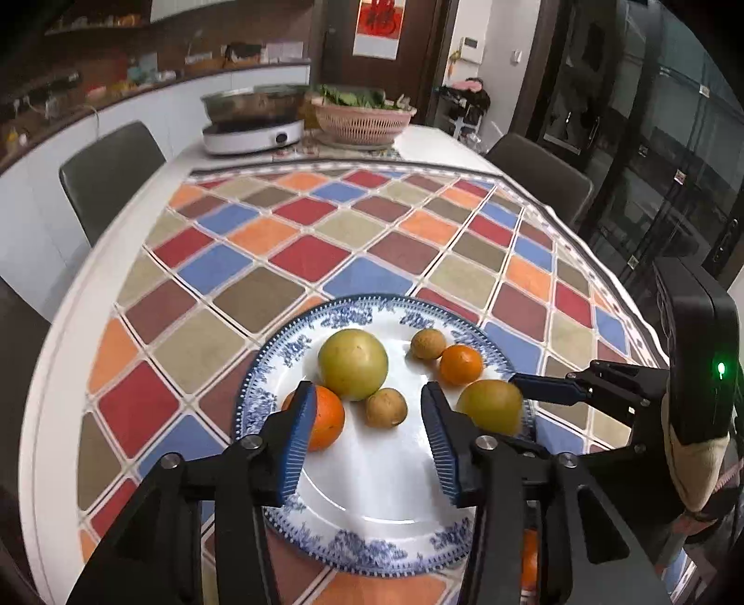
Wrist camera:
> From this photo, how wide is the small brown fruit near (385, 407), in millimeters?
27 millimeters
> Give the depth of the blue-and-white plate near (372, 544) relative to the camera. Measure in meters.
0.127 meters
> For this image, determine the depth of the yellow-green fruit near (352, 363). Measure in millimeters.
174 millimeters
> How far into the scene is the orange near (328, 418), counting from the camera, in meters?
0.160 meters
